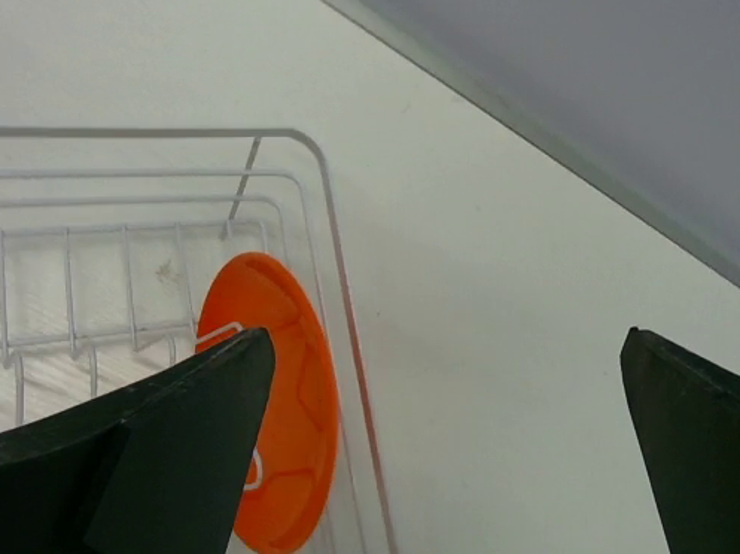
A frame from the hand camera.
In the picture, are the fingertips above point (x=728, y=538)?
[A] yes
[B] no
A
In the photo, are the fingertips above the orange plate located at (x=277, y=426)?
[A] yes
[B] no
A
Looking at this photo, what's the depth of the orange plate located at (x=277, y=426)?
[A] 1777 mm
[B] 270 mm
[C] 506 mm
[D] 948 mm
B
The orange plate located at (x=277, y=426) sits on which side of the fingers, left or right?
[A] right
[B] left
B
